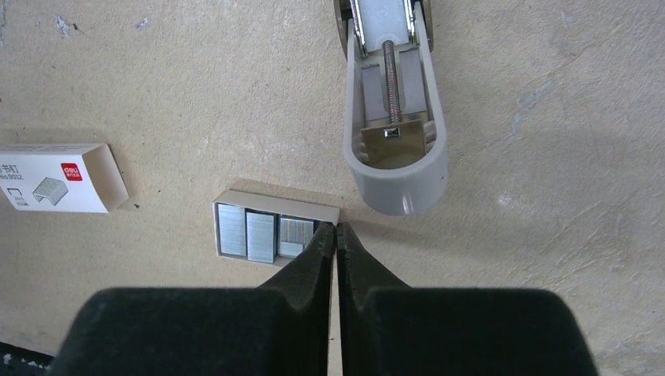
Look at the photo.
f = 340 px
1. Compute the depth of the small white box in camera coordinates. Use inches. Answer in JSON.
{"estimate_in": 6}
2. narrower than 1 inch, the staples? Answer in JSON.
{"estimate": true}
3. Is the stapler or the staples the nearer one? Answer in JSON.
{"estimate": "stapler"}
